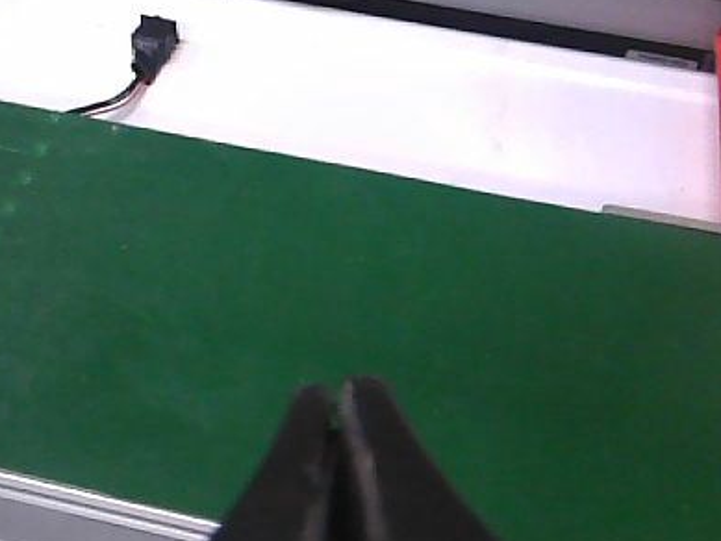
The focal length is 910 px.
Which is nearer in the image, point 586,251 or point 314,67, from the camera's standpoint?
point 586,251

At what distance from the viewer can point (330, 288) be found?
0.33 meters

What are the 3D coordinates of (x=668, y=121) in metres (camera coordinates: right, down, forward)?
(0.161, -0.078, 0.481)

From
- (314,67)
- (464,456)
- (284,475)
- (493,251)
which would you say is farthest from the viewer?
(314,67)

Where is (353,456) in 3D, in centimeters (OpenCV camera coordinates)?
(-0.1, 1.9, 9.4)

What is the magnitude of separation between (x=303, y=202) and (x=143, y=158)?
0.07 m

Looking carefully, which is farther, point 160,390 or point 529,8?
point 529,8

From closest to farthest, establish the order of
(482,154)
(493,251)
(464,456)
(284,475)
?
(284,475), (464,456), (493,251), (482,154)

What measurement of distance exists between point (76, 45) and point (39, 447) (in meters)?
0.28

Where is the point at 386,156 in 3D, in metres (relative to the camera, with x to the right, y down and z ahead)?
(0.013, -0.057, 0.457)

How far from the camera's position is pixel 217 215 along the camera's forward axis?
0.34 metres

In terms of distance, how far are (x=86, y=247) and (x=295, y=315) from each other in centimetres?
8.2

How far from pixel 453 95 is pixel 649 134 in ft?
0.34

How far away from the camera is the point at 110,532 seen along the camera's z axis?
11.76 inches

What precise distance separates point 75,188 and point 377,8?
243 mm

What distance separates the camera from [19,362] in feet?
1.00

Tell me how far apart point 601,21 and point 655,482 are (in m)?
0.29

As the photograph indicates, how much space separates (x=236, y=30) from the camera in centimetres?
50.7

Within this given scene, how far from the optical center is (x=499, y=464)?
0.29 metres

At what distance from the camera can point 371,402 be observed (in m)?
0.11

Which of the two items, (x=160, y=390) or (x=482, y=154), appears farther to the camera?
(x=482, y=154)

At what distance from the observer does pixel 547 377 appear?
313 mm

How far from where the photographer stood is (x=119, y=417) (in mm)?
295
